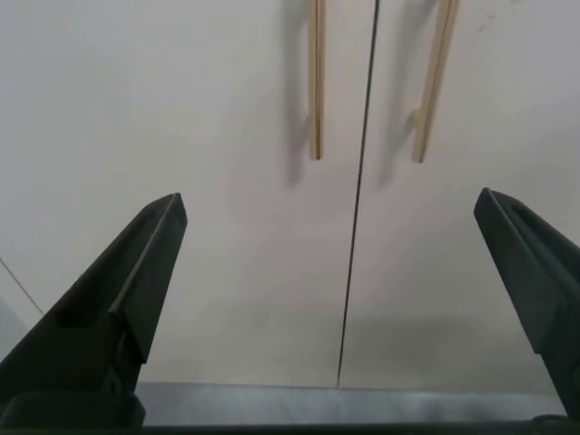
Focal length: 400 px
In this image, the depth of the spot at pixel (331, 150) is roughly 312 mm.
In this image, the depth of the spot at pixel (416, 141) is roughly 287 mm.
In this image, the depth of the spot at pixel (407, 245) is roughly 385 mm.
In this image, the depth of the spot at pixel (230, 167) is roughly 324 mm.
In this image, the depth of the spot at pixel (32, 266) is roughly 413 mm.
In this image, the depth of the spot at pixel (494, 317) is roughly 467 mm.
